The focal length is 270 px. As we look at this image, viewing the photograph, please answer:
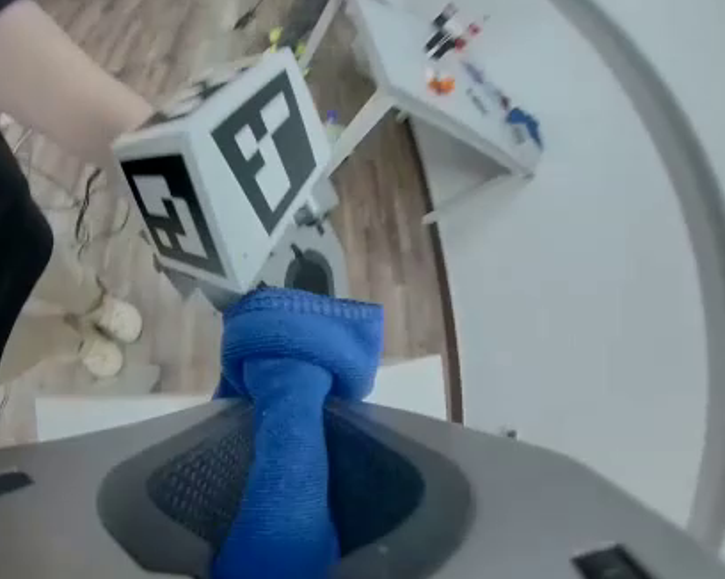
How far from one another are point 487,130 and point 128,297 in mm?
1550

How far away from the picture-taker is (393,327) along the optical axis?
152.7cm

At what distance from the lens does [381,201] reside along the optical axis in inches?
64.95

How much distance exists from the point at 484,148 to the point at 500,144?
0.092 meters

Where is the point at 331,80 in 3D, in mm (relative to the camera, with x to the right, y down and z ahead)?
(-146, -1494, 1624)

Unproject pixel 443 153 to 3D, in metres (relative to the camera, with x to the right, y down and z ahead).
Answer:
(0.573, -0.890, 1.714)

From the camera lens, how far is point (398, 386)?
1.483 feet

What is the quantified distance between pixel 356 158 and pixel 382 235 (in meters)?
0.519

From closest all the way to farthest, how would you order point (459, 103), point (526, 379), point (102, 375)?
point (102, 375)
point (459, 103)
point (526, 379)

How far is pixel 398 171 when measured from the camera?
1810 millimetres

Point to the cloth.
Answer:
(281, 464)

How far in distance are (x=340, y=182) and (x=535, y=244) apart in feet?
3.554

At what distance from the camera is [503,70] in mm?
1291

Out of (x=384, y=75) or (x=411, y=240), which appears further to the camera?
(x=411, y=240)

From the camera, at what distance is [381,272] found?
154.0 centimetres

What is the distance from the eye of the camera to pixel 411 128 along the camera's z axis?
192.9 cm

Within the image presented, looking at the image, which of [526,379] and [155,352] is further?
[526,379]

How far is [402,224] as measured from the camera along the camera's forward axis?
1718 mm
